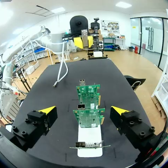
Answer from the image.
* **the module at <54, 85> depth (cm):** 44.4
* **range delta the spot at pixel <122, 29> minus the spot at pixel <34, 88> (cm):** 255.6
* **the spot at pixel <149, 92> depth beyond the metal port at <80, 106> (cm):** 99.0
* **viewer distance to the spot at pixel <82, 92> (cm):** 21.5
* **lens-to-spot at pixel <63, 33> distance (cm):** 31.6
* **Euclidean the metal port at <80, 106>–the module at <54, 85> (cm):** 35.3
* **the spot at pixel <126, 76> camera range (cm):** 102.3
* **the spot at pixel <84, 69> depth estimate (cm):** 57.9
